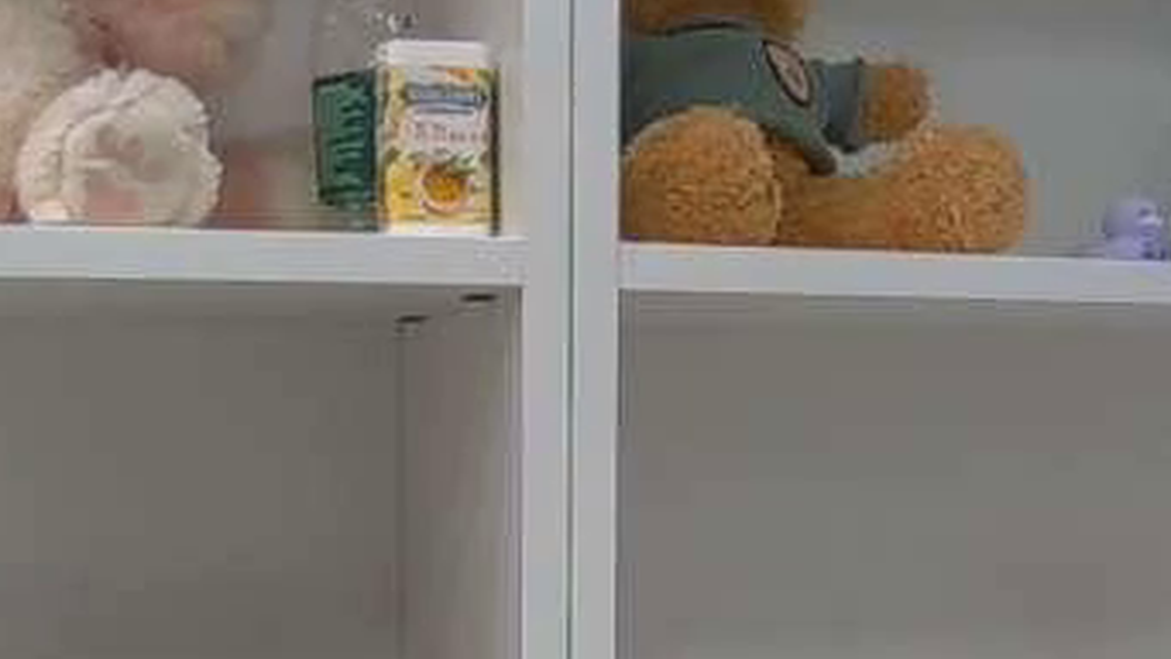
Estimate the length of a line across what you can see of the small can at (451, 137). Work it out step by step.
Real size ≈ 4.4 cm
Endpoints: (379, 137), (492, 137)
Apparent size = 492 - 379 = 113 px
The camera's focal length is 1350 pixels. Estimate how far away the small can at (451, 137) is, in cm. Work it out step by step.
Depth = focal length * real size / apparent size = 1350 * 4.4 / 113 = 52.6 cm
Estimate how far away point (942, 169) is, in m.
0.592
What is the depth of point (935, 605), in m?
0.825
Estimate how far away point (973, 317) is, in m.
0.662
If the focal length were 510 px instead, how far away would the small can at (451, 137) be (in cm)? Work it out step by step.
Depth = focal length * real size / apparent size = 510 * 4.4 / 113 = 19.9 cm
